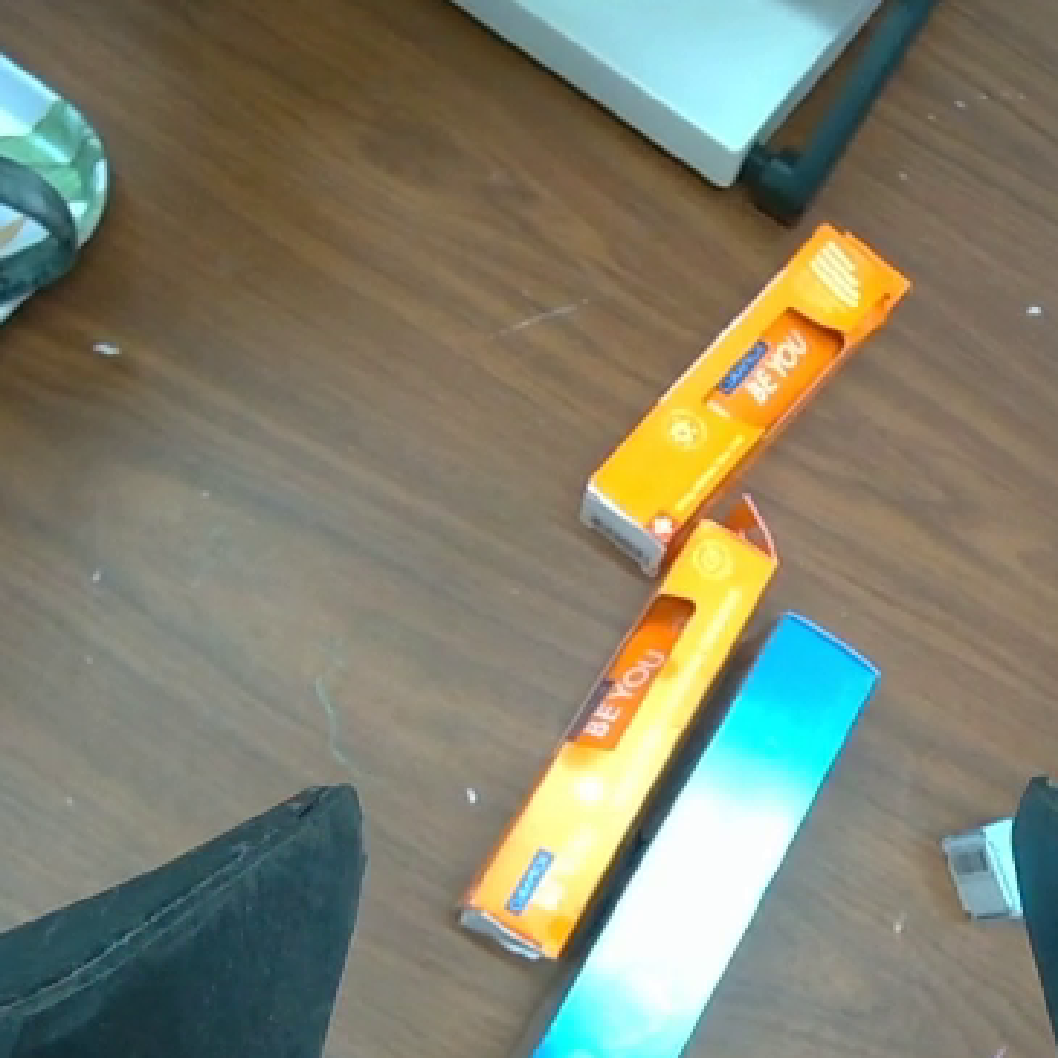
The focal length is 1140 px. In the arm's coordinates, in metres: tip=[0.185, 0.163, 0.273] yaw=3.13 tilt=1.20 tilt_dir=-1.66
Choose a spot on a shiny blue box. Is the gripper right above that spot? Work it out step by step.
Shiny blue box: at (624, 1018)
Spot straight below the gripper: (541, 944)
Offset right in the picture ≈ 0.025 m
Offset up in the picture ≈ -0.022 m
Picture right, in the arm's axes = (cos(yaw), sin(yaw)) = (cos(3.13), sin(3.13)) = (-1.000, 0.012)
Picture up, in the arm's axes = (-sin(yaw), cos(yaw)) = (-0.012, -1.000)
Move = offset right * picture right + offset up * picture up = 0.025 * (-1.000, 0.012) + (-0.022) * (-0.012, -1.000) = (-0.025, 0.022) m
Target = tip + move = (0.185, 0.163) + (-0.025, 0.022) = (0.160, 0.185) m
Distance to move = sqrt((-0.025)^2 + 0.022^2) = 0.033 m
Lined up (within 0.02 m)? 0.033 >= 0.02, so no
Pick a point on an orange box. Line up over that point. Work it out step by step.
Orange box: at (836, 291)
Spot straight below the gripper: (541, 944)
Offset right in the picture ≈ 0.106 m
Offset up in the picture ≈ 0.258 m
Picture right, in the arm's axes = (cos(yaw), sin(yaw)) = (cos(3.13), sin(3.13)) = (-1.000, 0.012)
Picture up, in the arm's axes = (-sin(yaw), cos(yaw)) = (-0.012, -1.000)
Move = offset right * picture right + offset up * picture up = 0.106 * (-1.000, 0.012) + 0.258 * (-0.012, -1.000) = (-0.109, -0.257) m
Target = tip + move = (0.185, 0.163) + (-0.109, -0.257) = (0.076, -0.094) m
Distance to move = sqrt((-0.109)^2 + (-0.257)^2) = 0.279 m
Lined up before the move (within 0.02 m)? 0.279 >= 0.02, so no
